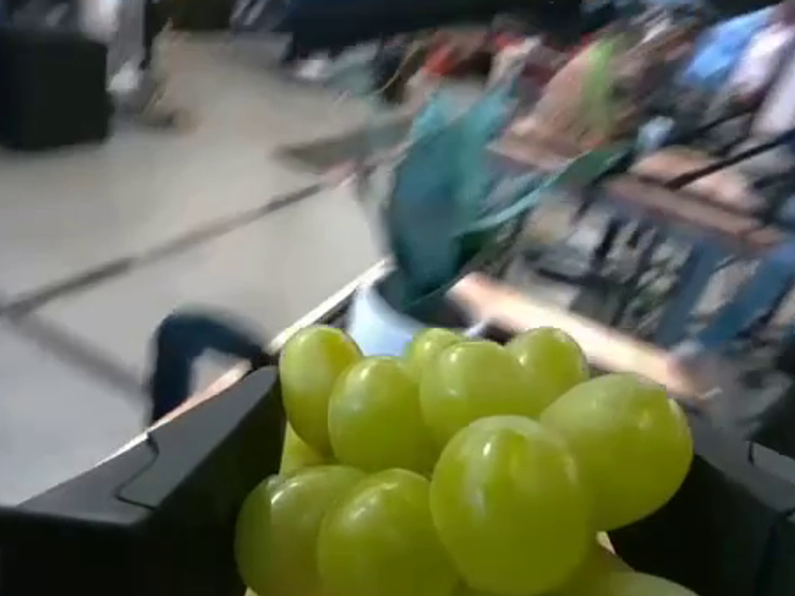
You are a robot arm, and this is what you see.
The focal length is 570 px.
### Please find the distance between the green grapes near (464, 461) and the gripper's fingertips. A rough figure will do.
About 0.04 metres from the green grapes near (464, 461).

